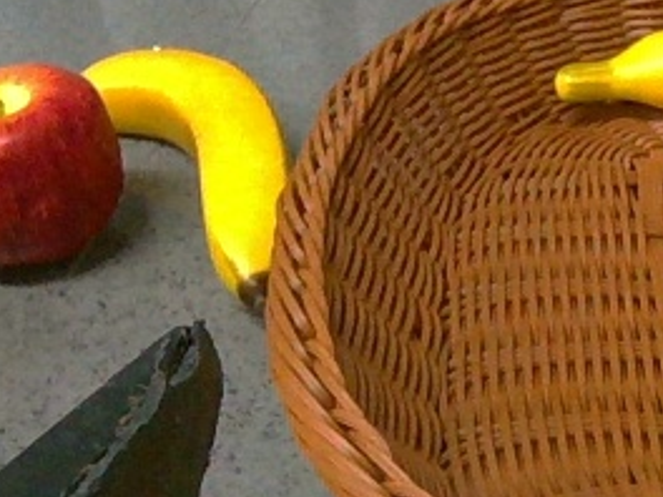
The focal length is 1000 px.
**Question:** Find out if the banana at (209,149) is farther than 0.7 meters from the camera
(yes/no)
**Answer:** no

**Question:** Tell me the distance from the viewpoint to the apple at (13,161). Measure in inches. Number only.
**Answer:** 14.1

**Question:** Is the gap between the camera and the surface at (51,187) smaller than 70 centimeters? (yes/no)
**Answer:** yes

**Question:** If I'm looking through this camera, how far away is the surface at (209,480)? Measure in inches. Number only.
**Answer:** 11.8

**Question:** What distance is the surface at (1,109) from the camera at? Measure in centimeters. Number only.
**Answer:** 36.6

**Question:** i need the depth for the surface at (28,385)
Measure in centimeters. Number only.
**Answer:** 34.1

